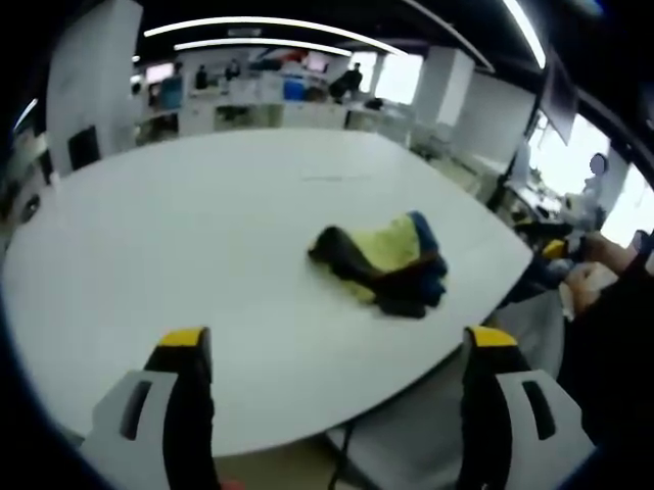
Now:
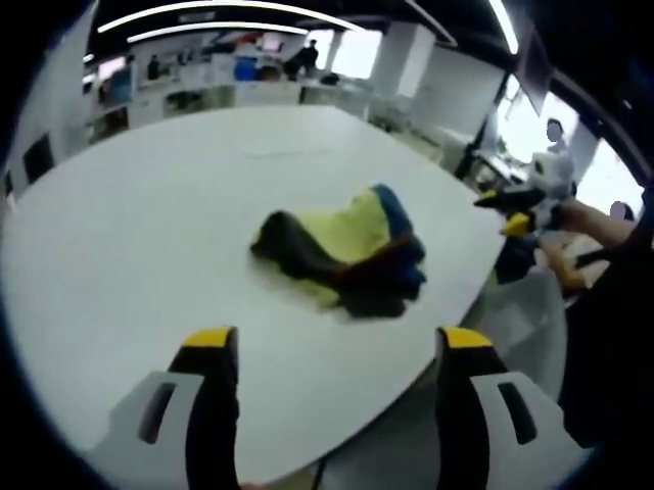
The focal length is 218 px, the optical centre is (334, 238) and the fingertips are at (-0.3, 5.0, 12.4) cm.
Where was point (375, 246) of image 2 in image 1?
[406, 260]
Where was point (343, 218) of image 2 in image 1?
[383, 236]
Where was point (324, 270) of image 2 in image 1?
[366, 274]
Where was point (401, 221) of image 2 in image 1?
[429, 242]
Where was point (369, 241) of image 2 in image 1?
[402, 256]
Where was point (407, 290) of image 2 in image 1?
[429, 298]
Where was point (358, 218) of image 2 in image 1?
[395, 237]
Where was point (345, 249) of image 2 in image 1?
[383, 260]
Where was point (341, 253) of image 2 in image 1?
[380, 263]
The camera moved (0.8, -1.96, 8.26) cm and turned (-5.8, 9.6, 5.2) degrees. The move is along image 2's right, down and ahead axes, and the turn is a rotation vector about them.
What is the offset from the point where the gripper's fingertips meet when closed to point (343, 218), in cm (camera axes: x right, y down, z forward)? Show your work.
Match in image 1: (383, 236)
Lens distortion: small
With the camera's turn undone = (383, 236) rotated by (5.8, -9.6, -5.2) degrees = (345, 211)
Shift in y = 211 − 218 = -7 px, too small to triangulate
Estimated depth ≈ 33.0 cm
Right of the camera = (x − centre x) × depth / focal length = (343 − 334) × 33.0 / 218 = 1.4 cm
Down from the camera = (y − centre y) × depth / focal length = (218 − 238) × 33.0 / 218 = -3.0 cm
Offset = (right, down, depth) − fingertips = (1.4, -3.0, 33.0) − (-0.3, 5.0, 12.4) = (1.7, -8.0, 20.6) cm
If I closed now, would that point be between the fingertips? no
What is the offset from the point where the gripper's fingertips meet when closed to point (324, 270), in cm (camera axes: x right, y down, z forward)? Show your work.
Match in image 1: (366, 274)
Lens distortion: small
With the camera's turn undone = (366, 274) rotated by (5.8, -9.6, -5.2) degrees = (331, 250)
Shift in y = 250 − 270 = -20 px
Pixels from centre = 250 − 238 = 12 px
Depth = (focal length × move down − pixels from centre × move ahead) / shift = (218 × (-1.96) − 12 × 8.26) / (-20) = (-427.28 − 99.12) / (-20) = -526.4 / (-20) = 26.3 cm
Right of the camera = (x − centre x) × depth / focal length = (324 − 334) × 26.3 / 218 = -1.2 cm
Down from the camera = (y − centre y) × depth / focal length = (270 − 238) × 26.3 / 218 = 3.9 cm
Offset = (right, down, depth) − fingertips = (-1.2, 3.9, 26.3) − (-0.3, 5.0, 12.4) = (-0.9, -1.1, 13.9) cm
If I closed now, would that point be between the fingertips? no
